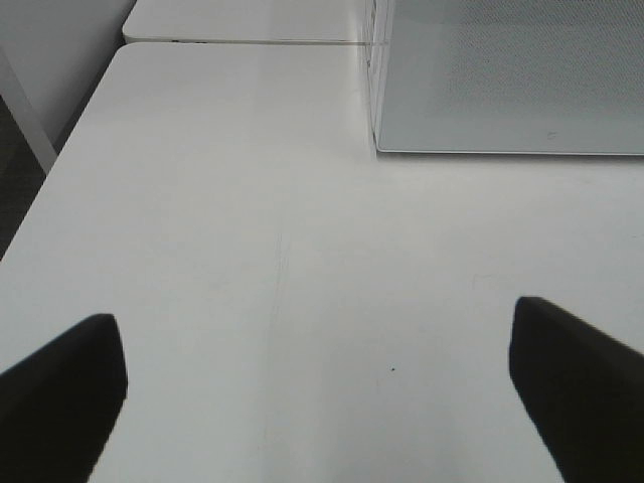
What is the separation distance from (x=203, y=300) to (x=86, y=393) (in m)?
0.32

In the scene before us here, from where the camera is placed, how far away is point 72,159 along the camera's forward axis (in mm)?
533

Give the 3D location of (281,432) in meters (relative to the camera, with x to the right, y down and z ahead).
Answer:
(-0.027, 0.145, 0.342)

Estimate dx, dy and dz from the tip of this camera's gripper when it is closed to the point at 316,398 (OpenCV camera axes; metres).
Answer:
(-0.003, 0.097, 0.236)

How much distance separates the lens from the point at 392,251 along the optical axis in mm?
447

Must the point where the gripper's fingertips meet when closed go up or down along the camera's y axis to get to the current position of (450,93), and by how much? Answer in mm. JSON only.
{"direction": "up", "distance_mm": 147}

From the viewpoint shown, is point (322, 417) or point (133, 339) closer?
point (322, 417)

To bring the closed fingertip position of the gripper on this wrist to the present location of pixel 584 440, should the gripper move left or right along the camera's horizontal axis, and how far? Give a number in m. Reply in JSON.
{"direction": "right", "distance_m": 0.050}

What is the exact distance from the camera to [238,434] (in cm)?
34.1

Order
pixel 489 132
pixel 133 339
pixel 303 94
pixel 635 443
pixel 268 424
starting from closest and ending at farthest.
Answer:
pixel 635 443 < pixel 268 424 < pixel 133 339 < pixel 489 132 < pixel 303 94

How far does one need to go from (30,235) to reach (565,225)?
19.39 inches

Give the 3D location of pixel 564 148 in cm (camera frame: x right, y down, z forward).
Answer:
(24.7, -7.2, 50.7)

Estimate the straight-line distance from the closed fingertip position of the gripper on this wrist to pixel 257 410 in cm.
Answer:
25.7

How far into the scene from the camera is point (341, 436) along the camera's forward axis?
340mm

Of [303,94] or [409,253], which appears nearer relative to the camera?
[409,253]

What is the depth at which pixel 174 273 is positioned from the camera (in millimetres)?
432

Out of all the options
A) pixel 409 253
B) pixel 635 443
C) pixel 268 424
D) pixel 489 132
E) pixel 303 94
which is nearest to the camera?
pixel 635 443

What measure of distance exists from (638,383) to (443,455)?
28.5 centimetres

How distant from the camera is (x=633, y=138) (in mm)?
496

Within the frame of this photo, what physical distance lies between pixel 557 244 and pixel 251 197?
289 millimetres

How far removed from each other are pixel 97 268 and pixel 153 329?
8.7cm

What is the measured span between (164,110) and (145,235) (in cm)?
19.6

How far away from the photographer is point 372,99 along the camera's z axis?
1.723ft

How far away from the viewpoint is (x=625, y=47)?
423 mm

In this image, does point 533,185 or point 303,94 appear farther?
point 303,94

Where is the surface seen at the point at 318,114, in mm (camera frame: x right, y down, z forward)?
(-2, -124, 584)

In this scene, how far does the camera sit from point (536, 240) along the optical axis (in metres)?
0.45
